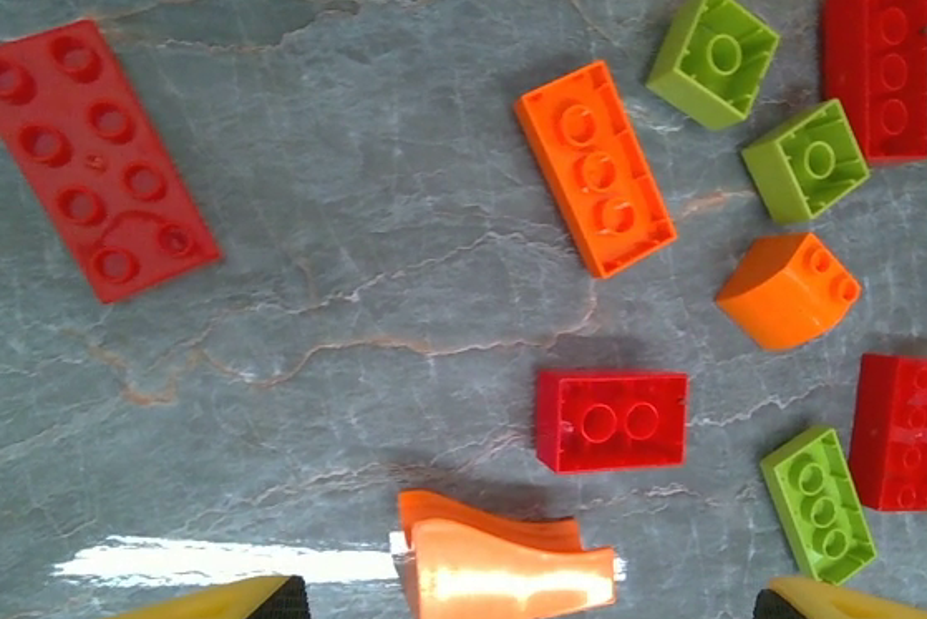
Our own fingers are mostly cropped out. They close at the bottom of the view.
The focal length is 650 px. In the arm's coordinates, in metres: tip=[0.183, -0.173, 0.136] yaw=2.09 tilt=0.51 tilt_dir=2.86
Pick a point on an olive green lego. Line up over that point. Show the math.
Olive green lego: at (808, 480)
Spot straight below the gripper: (388, 437)
Error right in the image ~ 0.166 m
Error up in the image ~ -0.032 m
Image right, in the arm's axes = (cos(yaw), sin(yaw)) = (cos(2.09), sin(2.09)) = (-0.496, 0.868)
Image up, in the arm's axes = (-sin(yaw), cos(yaw)) = (-0.868, -0.496)
Move = error right * image right + error up * image up = 0.166 * (-0.496, 0.868) + (-0.032) * (-0.868, -0.496) = (-0.055, 0.160) m
Goal = tip + move = (0.183, -0.173) + (-0.055, 0.160) = (0.128, -0.013) m
Length of the move = sqrt((-0.055)**2 + 0.160**2) = 0.169 m
Lined up already (within 0.02 m)? 0.169 >= 0.02, so no
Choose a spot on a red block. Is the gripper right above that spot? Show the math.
Red block: at (78, 133)
Spot straight below the gripper: (388, 437)
Error right in the image ~ -0.077 m
Error up in the image ~ 0.088 m
Image right, in the arm's axes = (cos(yaw), sin(yaw)) = (cos(2.09), sin(2.09)) = (-0.496, 0.868)
Image up, in the arm's axes = (-sin(yaw), cos(yaw)) = (-0.868, -0.496)
Move = error right * image right + error up * image up = -0.077 * (-0.496, 0.868) + 0.088 * (-0.868, -0.496) = (-0.038, -0.110) m
Goal = tip + move = (0.183, -0.173) + (-0.038, -0.110) = (0.145, -0.283) m
Length of the move = sqrt((-0.038)**2 + (-0.110)**2) = 0.116 m
Lined up (within 0.02 m)? 0.116 >= 0.02, so no
